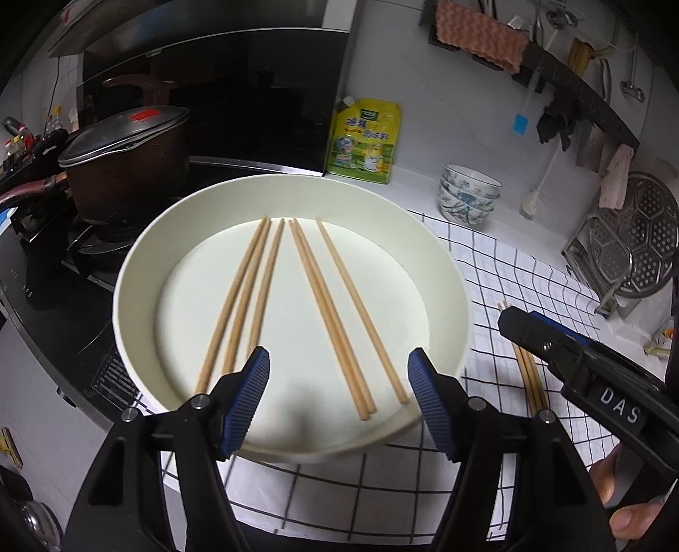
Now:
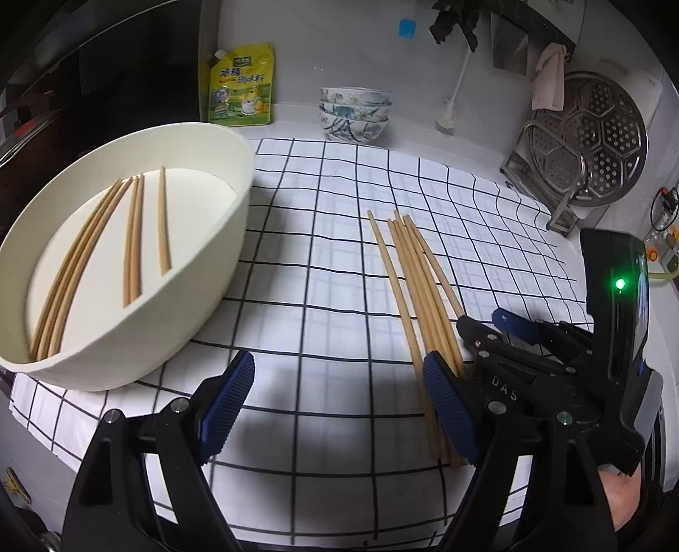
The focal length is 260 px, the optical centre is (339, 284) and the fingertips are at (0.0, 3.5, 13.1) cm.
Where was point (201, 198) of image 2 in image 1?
[377, 272]
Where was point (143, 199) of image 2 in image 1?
[312, 252]
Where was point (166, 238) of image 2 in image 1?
[364, 309]
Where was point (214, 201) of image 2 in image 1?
[392, 280]
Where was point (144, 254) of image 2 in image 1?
[345, 320]
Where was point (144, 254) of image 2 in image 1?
[344, 321]
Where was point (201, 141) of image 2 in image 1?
[373, 212]
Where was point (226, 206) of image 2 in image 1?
[411, 292]
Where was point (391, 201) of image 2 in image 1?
[500, 290]
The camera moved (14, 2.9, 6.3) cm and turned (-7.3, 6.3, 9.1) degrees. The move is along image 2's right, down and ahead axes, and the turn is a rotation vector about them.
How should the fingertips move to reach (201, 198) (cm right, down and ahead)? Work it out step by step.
Same point in image 1: (377, 272)
Lens distortion: too large to triangulate
Depth ≈ 21.8 cm
Right of the camera ≈ -13.4 cm
Down from the camera ≈ -8.4 cm
From the fingertips = (right, down, depth) − fingertips = (-13.4, -8.4, 21.8) − (0.0, 3.5, 13.1) = (-13.4, -11.9, 8.7) cm
Would closing now pinch that exact spot? no
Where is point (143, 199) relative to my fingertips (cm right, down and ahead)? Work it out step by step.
Same point in image 1: (312, 252)
Lens distortion: too large to triangulate
Depth ≈ 20.5 cm
Right of the camera ≈ -20.6 cm
Down from the camera ≈ -8.9 cm
From the fingertips = (right, down, depth) − fingertips = (-20.6, -8.9, 20.5) − (0.0, 3.5, 13.1) = (-20.6, -12.4, 7.4) cm
Would closing now pinch that exact spot? no
